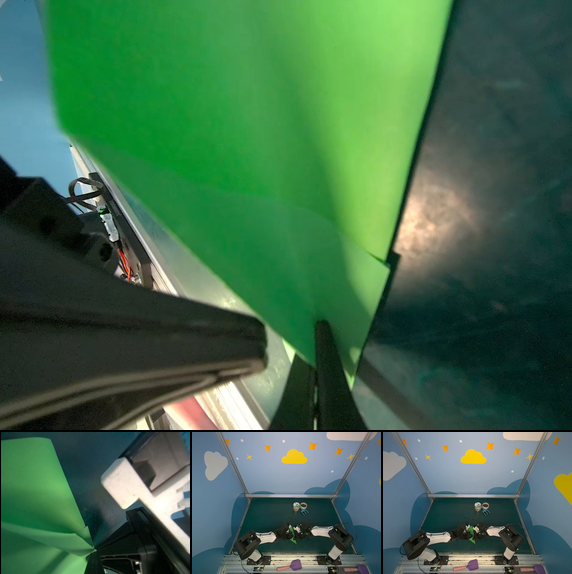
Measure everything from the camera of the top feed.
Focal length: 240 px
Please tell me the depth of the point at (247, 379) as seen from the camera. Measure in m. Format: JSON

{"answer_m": 0.169}

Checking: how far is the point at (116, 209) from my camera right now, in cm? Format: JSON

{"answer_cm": 33.2}

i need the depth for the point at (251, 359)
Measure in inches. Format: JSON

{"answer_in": 2.5}

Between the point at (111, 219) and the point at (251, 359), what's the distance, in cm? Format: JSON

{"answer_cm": 34.8}

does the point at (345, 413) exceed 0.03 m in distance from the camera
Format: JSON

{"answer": true}

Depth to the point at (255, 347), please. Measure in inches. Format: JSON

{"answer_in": 2.6}

